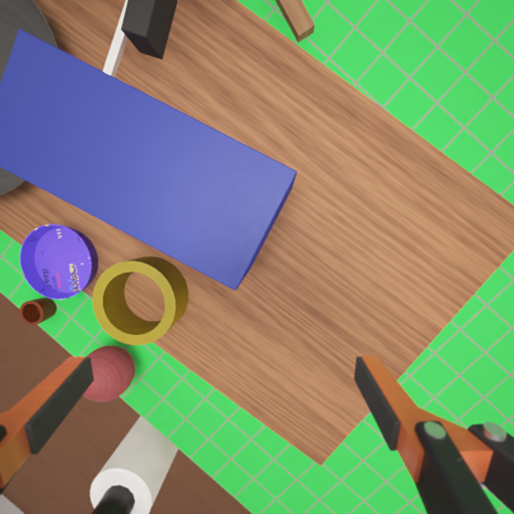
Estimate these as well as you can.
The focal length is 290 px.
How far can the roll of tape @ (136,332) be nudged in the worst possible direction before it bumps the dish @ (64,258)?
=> Around 2.5 centimetres.
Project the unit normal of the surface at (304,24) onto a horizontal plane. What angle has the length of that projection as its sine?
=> Around 1°.
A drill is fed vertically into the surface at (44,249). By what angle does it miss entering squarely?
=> Around 0°.
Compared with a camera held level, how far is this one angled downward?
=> Around 82°.
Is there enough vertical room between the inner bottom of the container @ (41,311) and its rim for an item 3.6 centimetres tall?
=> No.
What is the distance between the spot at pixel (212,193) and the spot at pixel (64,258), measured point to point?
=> Around 27.1 centimetres.
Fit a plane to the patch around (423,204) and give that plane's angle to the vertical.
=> Around 90°.
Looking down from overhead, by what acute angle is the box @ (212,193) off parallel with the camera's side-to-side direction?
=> Around 27°.
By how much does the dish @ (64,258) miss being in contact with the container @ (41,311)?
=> Around 1.0 centimetres.
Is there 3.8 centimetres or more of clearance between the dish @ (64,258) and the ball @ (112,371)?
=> Yes.
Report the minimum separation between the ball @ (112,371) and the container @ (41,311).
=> Around 7.7 centimetres.
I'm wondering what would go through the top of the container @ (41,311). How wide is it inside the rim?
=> Around 2.5 centimetres.
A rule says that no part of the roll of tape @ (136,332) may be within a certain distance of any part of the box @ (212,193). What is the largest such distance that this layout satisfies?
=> Around 4.2 centimetres.
